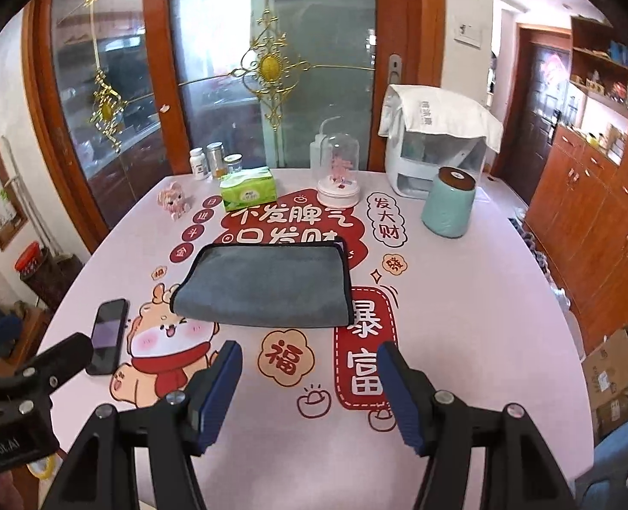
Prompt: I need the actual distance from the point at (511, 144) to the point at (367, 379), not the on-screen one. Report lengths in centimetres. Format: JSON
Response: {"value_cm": 340.8}

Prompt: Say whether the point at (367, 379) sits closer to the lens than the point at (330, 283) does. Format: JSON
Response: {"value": true}

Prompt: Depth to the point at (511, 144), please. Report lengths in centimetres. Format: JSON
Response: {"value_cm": 230.2}

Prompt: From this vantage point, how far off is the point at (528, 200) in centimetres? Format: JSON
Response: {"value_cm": 215.0}

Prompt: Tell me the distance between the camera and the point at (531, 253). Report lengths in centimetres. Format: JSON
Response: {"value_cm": 51.6}

